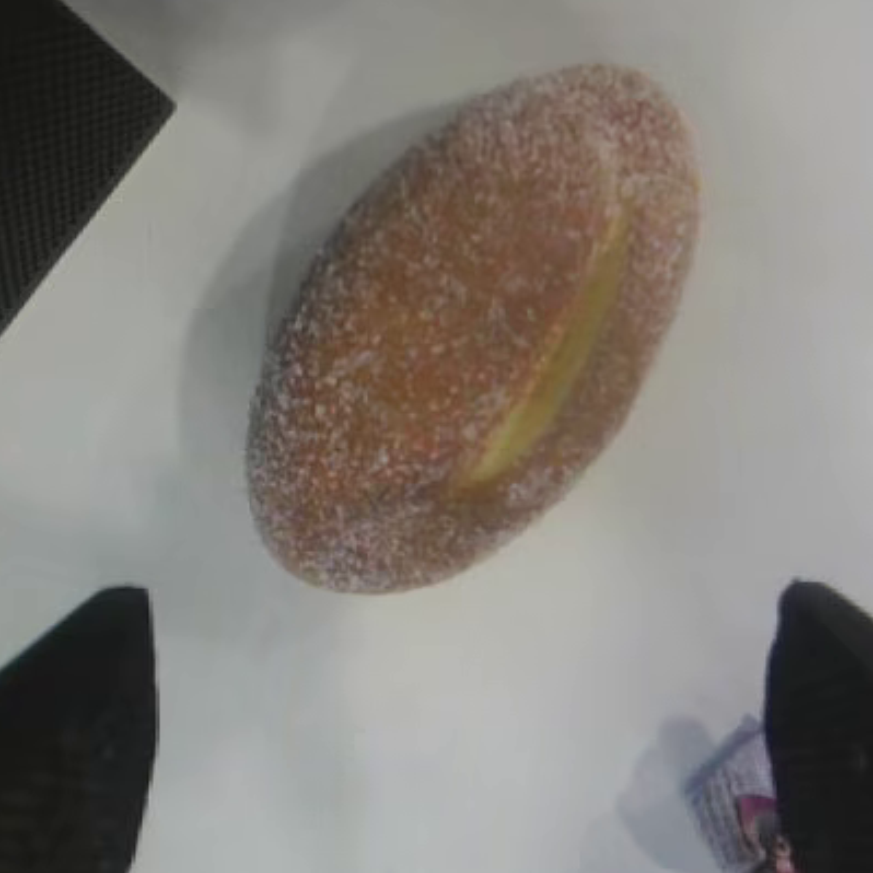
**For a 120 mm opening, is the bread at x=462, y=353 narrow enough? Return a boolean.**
True

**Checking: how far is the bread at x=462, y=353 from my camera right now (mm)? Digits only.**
173

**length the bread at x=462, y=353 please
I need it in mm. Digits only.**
113

